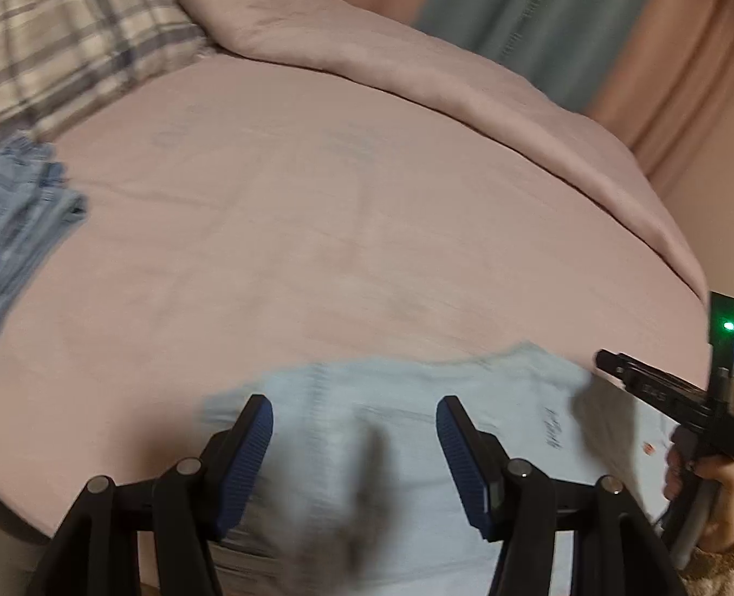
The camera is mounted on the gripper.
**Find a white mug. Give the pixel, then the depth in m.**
I can't answer that: there isn't a white mug in the photo.

